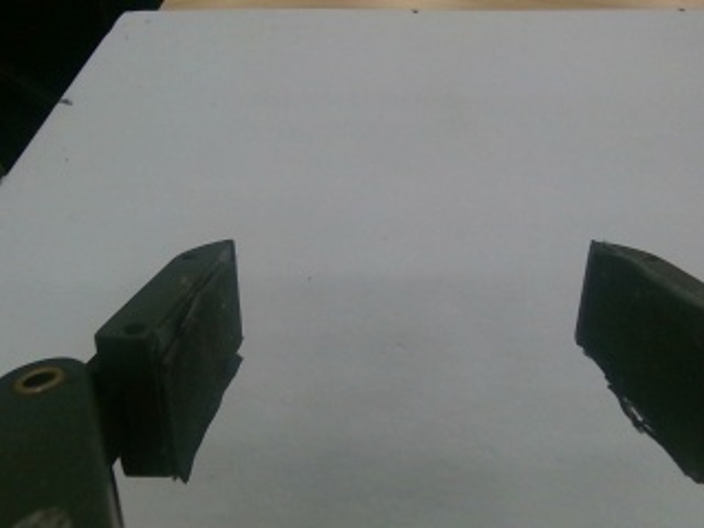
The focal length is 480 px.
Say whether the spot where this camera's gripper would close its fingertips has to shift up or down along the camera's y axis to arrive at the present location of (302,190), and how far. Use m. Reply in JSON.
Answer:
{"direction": "up", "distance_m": 0.040}

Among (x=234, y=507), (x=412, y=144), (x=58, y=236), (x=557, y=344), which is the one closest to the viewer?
(x=234, y=507)

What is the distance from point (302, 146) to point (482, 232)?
0.101 metres

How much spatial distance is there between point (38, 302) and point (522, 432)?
17.0 cm

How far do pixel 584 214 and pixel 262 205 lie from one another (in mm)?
143

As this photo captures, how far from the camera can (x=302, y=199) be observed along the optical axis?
21.5 centimetres

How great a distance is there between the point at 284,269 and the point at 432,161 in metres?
0.098

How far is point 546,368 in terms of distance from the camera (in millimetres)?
157

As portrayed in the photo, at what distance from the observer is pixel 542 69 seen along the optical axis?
0.996 feet

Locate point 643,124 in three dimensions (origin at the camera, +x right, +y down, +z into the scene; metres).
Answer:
(0.164, -0.078, 0.263)

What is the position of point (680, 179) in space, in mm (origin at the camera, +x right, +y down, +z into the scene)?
(161, -41, 228)

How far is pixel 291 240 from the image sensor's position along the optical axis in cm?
19.6

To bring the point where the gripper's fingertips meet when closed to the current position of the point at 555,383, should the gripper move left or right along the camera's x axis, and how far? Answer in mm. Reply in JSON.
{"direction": "right", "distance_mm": 53}

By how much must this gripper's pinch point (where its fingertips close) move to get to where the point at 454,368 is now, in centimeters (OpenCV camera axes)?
(2.1, 2.8, 4.3)

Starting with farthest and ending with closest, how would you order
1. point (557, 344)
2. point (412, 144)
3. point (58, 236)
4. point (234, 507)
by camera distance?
point (412, 144) → point (58, 236) → point (557, 344) → point (234, 507)

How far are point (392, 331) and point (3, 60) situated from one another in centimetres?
72.1

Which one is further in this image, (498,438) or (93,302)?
(93,302)

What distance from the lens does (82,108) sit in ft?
0.867

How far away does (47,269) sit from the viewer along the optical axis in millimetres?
184

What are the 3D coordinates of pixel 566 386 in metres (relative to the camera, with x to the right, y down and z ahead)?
(0.069, 0.039, 0.152)

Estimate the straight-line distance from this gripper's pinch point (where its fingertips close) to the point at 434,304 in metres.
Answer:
0.065

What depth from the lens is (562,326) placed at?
16.9cm

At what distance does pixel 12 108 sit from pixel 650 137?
2.475 ft

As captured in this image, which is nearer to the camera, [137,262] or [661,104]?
[137,262]

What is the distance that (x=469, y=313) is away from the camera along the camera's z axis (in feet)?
0.563

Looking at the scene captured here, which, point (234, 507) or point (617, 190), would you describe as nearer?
point (234, 507)

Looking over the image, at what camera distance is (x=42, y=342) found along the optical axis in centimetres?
16.0
